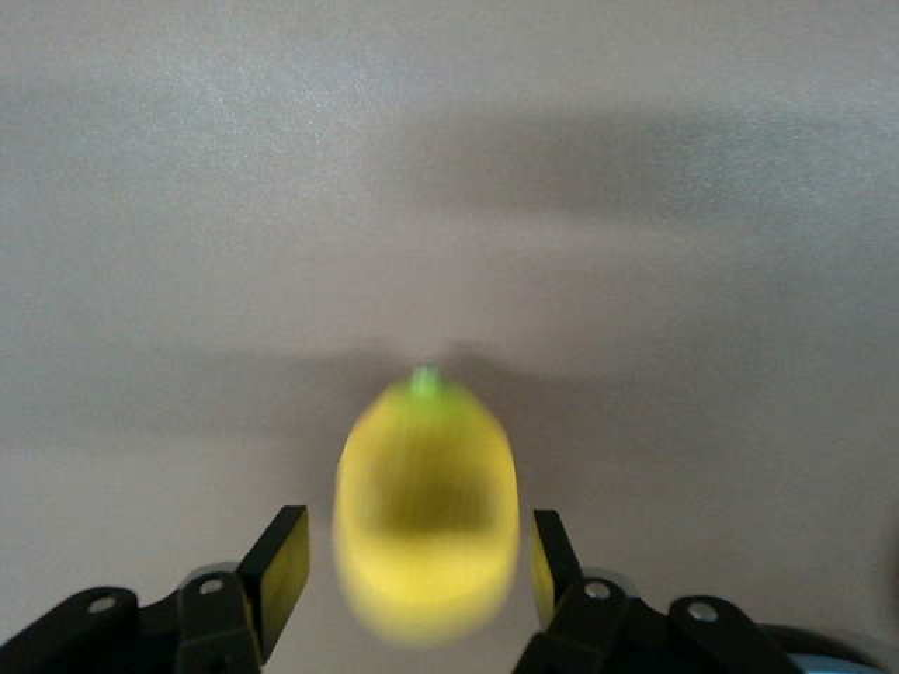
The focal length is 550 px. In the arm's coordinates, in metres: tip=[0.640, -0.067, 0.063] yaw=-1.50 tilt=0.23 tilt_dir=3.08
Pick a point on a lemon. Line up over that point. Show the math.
Lemon: at (426, 506)
Where the gripper would land: (419, 548)
Offset right in the image ≈ 0.003 m
Offset up in the image ≈ 0.015 m
Image right, in the arm's axes = (cos(yaw), sin(yaw)) = (cos(-1.50), sin(-1.50)) = (0.071, -0.997)
Image up, in the arm's axes = (-sin(yaw), cos(yaw)) = (0.997, 0.071)
Move = offset right × image right + offset up × image up = 0.003 × (0.071, -0.997) + 0.015 × (0.997, 0.071) = (0.015, -0.002) m
Goal = tip + move = (0.640, -0.067) + (0.015, -0.002) = (0.655, -0.069) m
Length of the move = √(0.015² + (-0.002)²) = 0.015 m
Lined up to begin with (within 0.02 m)? 0.015 < 0.02, so yes
